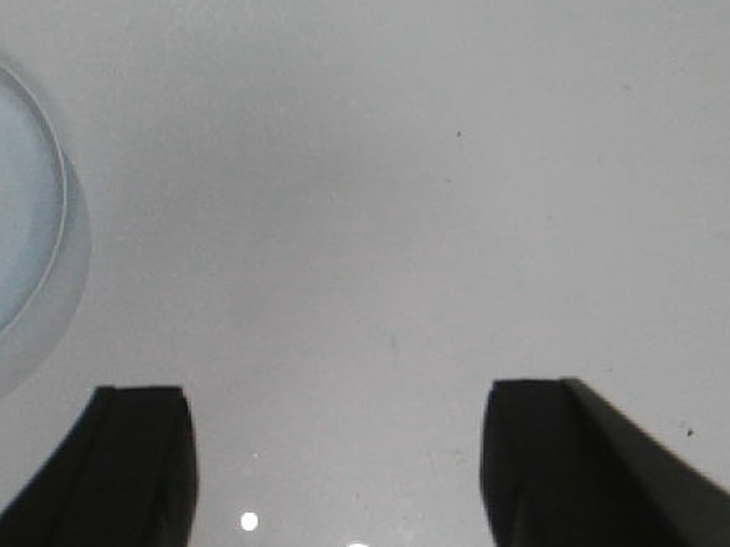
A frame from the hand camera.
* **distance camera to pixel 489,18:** 43.4 cm
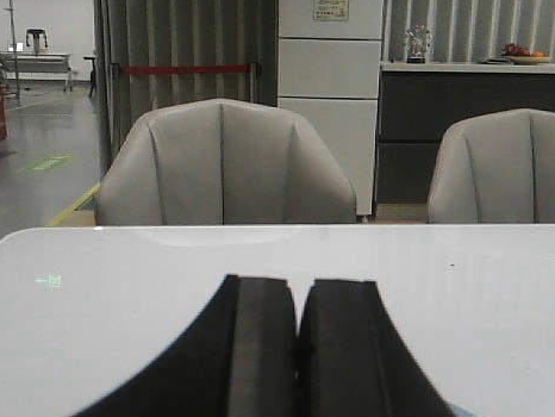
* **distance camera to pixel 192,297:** 67.8 cm
